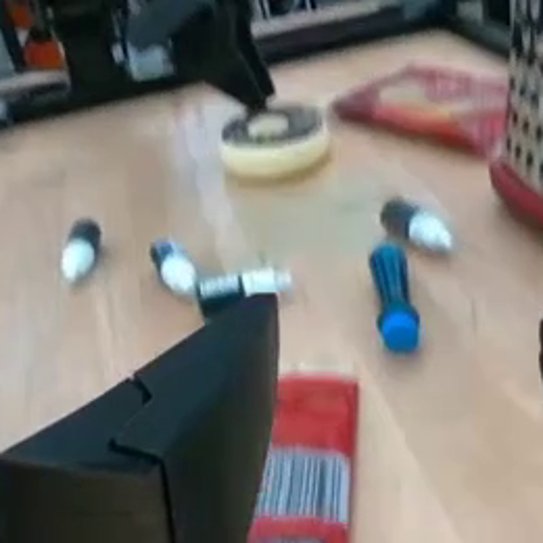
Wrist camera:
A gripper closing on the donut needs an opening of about 3.0in.
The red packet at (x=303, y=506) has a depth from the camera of 8.9in.
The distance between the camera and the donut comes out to 18.6in.
